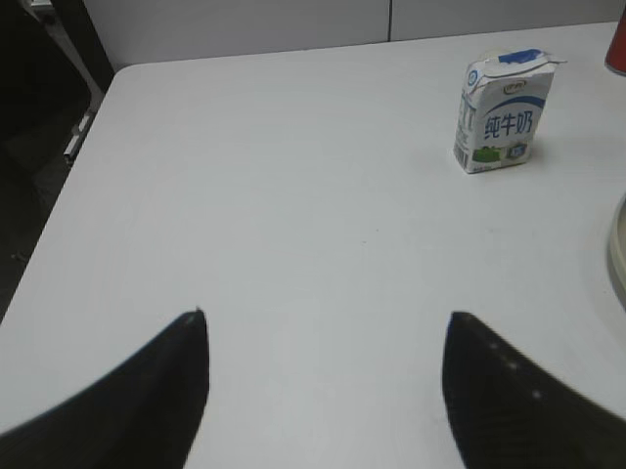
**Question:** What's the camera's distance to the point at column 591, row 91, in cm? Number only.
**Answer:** 56.8

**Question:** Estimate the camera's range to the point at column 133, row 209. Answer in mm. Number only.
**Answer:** 482

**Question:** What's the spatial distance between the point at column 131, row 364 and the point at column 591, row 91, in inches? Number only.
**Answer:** 24.5

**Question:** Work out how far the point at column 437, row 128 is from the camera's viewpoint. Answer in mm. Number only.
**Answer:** 539

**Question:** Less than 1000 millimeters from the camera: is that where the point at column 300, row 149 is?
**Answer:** Yes.

